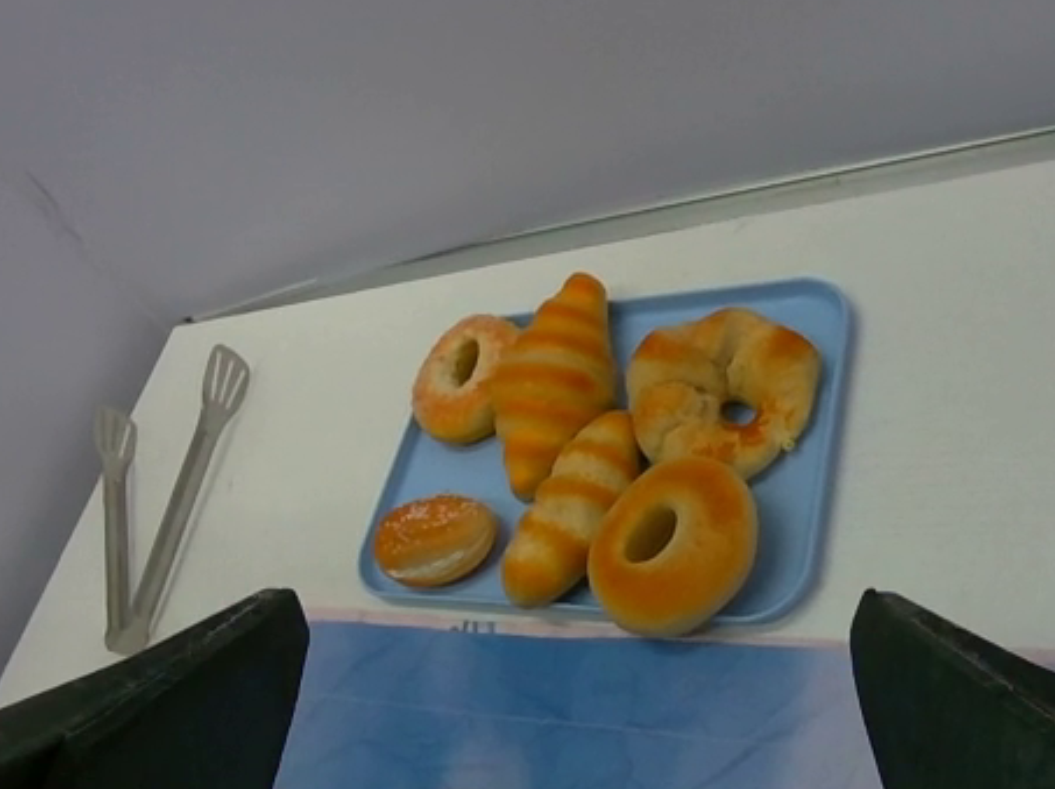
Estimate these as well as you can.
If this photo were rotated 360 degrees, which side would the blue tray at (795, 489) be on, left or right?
Right
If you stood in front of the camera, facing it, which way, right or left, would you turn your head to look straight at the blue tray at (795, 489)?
Left
